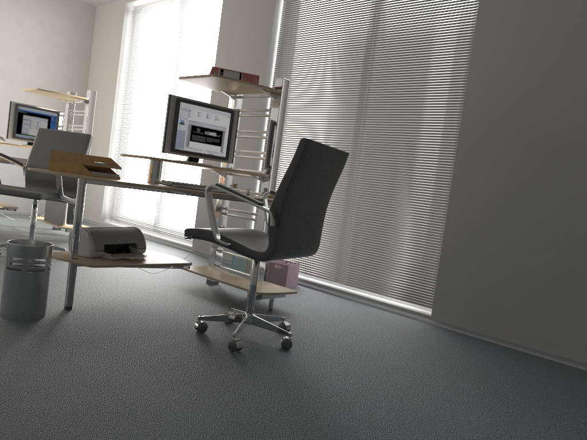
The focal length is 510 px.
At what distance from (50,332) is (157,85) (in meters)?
4.63

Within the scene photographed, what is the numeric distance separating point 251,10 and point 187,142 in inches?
90.4

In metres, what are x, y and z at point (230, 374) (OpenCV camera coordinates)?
(-0.27, 0.65, 2.14)

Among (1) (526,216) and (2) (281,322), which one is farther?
(1) (526,216)

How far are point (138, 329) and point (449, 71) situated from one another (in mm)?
2761

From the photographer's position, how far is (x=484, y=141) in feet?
11.2

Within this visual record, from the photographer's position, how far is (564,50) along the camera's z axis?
3.12 m

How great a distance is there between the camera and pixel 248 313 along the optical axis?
269cm

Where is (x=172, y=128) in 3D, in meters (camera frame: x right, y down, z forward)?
(-0.79, -0.59, 3.29)

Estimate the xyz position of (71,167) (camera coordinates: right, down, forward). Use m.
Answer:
(-1.21, -0.29, 2.77)

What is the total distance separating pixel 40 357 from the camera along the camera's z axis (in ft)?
6.72

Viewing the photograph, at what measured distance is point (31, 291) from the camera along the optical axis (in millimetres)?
2474

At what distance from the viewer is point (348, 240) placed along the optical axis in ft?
13.8

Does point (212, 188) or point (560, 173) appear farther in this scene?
point (560, 173)

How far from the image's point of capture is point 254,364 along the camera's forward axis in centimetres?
230

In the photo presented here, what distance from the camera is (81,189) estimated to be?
2706 millimetres

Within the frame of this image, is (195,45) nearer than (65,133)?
No

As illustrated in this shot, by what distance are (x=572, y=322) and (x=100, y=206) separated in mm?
5736

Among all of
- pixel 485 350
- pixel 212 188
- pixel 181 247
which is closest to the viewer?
pixel 212 188

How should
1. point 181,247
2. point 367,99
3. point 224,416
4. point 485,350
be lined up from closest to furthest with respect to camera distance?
1. point 224,416
2. point 485,350
3. point 367,99
4. point 181,247

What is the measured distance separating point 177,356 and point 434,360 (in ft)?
4.47

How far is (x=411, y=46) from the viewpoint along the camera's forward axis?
3903 millimetres

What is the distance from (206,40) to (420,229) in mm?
3488
